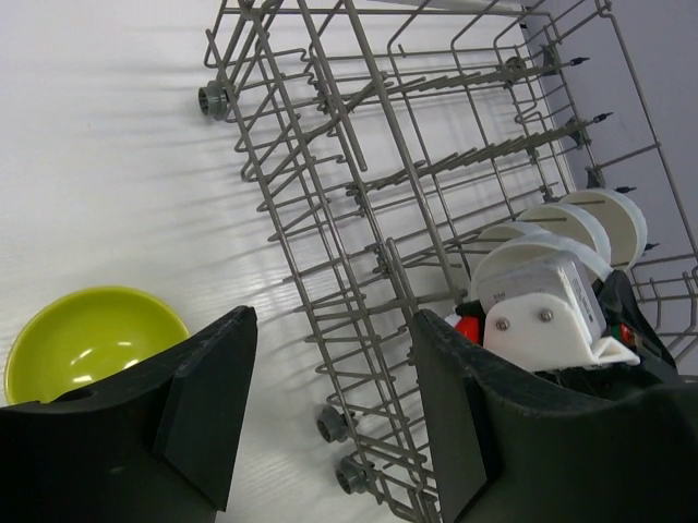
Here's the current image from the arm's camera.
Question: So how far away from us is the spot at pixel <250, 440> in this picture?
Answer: 37.8 cm

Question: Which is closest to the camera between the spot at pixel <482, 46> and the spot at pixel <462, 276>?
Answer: the spot at pixel <462, 276>

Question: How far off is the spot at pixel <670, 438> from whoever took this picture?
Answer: 3.3 cm

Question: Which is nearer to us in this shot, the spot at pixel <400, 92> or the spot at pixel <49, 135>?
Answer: the spot at pixel <49, 135>

